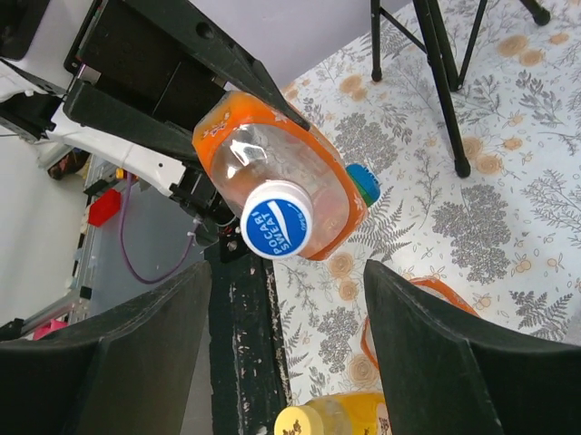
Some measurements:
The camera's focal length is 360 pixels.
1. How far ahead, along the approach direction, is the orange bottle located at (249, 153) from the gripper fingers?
6.0cm
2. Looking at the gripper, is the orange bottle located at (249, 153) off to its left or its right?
left
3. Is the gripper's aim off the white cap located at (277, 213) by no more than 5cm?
yes
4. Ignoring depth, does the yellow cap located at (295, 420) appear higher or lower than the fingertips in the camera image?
lower
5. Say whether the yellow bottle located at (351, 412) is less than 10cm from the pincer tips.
no
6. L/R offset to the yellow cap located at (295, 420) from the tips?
0.5cm right
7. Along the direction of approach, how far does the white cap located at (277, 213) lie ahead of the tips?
1.2cm
